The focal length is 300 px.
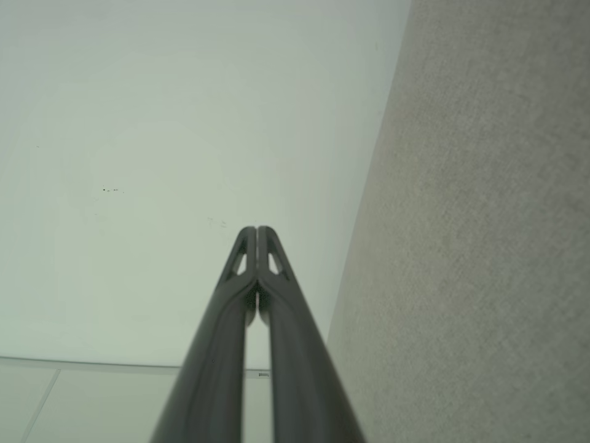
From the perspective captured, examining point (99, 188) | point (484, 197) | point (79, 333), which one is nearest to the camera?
point (484, 197)

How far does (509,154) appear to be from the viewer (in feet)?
0.602

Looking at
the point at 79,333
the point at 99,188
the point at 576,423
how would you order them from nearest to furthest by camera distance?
the point at 576,423 < the point at 99,188 < the point at 79,333

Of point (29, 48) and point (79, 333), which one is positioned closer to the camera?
point (29, 48)

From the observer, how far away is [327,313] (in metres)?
0.892

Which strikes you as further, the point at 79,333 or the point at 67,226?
the point at 79,333

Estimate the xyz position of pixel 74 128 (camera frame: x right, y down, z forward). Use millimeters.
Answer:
(-424, -181, 525)

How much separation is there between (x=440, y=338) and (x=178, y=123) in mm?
532

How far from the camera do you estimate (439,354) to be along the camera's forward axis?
24.4 centimetres

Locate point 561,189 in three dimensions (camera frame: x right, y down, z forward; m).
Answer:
(0.125, -0.015, 0.154)

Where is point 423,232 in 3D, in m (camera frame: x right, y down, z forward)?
(0.107, 0.009, 0.272)

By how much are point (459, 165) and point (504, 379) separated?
0.447 ft

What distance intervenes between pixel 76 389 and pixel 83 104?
29.04 inches

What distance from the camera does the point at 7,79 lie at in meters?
0.458

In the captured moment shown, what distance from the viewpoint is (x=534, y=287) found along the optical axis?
0.168 meters

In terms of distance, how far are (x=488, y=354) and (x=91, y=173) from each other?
0.686m

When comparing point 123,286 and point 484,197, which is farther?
point 123,286

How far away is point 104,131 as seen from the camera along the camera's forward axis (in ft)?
1.759

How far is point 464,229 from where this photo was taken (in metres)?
0.220

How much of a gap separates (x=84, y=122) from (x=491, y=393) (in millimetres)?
680

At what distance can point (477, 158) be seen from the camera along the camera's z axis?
20.9 cm

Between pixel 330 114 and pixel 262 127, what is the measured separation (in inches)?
5.07

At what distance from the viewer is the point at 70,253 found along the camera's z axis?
0.673 m
